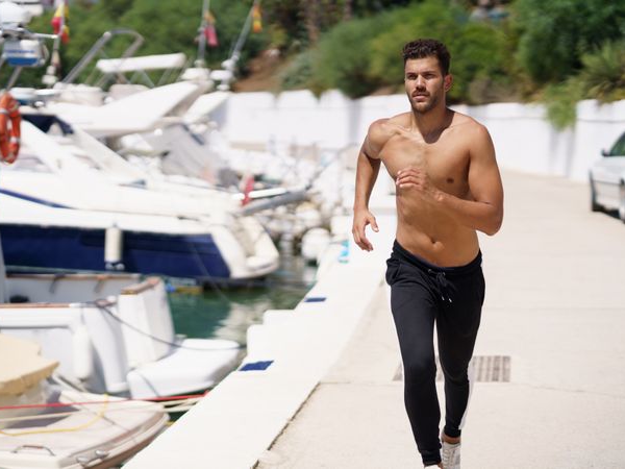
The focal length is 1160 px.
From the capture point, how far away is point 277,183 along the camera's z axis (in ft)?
91.6

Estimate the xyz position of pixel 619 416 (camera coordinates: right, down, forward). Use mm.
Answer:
(1821, 1079, 6925)

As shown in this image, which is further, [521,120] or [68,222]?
[521,120]

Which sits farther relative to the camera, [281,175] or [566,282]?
[281,175]

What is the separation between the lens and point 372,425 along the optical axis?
6830mm

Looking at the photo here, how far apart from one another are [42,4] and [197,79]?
10.4m

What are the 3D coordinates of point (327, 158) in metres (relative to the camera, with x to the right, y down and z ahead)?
(0.41, -2.03, 31.32)

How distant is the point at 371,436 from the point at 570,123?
1026 inches

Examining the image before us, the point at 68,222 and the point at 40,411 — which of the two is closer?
the point at 40,411

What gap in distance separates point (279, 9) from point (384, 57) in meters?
19.4

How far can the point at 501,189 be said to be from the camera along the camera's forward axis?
5.26 metres

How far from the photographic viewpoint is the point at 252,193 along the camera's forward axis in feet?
72.8

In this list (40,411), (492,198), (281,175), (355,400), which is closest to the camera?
(492,198)

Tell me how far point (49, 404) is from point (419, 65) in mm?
5473

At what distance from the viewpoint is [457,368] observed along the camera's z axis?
18.0 ft

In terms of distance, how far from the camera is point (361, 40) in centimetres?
5108

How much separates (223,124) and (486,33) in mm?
21136

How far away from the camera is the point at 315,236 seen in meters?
23.9

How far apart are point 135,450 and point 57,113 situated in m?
13.9

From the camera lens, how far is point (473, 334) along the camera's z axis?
215 inches

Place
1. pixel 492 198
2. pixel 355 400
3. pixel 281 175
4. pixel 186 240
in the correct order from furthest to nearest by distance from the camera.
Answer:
pixel 281 175 > pixel 186 240 > pixel 355 400 > pixel 492 198

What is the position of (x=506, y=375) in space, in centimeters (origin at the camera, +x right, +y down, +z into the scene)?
(136, 98, 813)

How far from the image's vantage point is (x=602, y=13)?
107 feet
